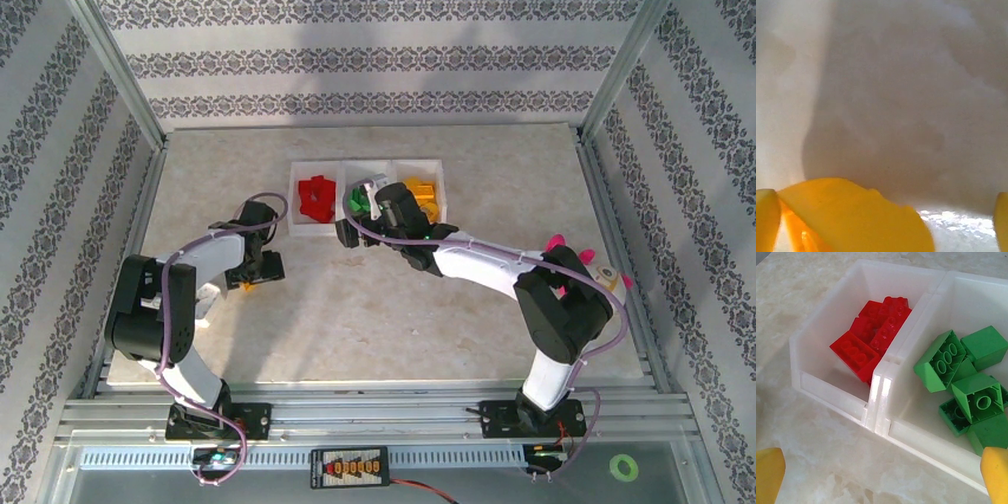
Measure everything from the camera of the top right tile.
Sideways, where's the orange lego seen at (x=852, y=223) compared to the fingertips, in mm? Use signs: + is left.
10

